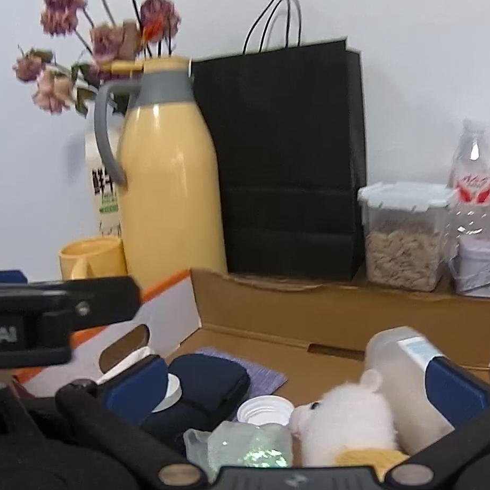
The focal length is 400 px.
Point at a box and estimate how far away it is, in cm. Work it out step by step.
Position in the image: (405, 215)
Edge pixels: (364, 227), (444, 240)
Apparent span = sqrt((444 - 364)**2 + (240 - 227)**2) = 81 px
True span ~ 10.5 cm
Depth = focal length * true span / apparent span = 400 * 10.5 / 81 = 51.9 cm
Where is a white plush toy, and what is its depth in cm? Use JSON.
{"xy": [349, 427], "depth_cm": 19.7}
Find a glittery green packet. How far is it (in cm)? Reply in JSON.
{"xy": [233, 444], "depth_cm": 18.9}
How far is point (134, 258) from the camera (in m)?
0.480
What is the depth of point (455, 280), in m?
0.500
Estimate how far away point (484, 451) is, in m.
0.063
